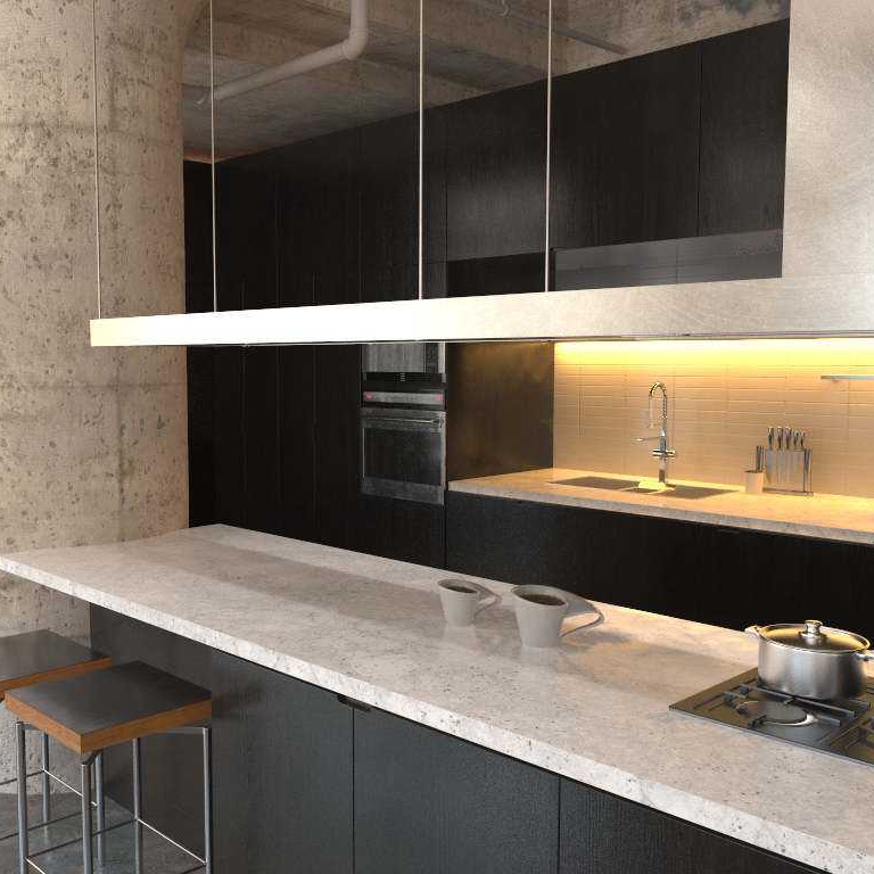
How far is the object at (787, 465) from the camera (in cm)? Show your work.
Edge pixels: (783, 427), (783, 493)
Physical size ≈ 33.5 cm
Size in pixels = 493 - 427 = 66 px
Focal length ≈ 1010 px
Depth = focal length * physical size / size in pixels = 1010 * 33.5 / 66 = 512.7 cm
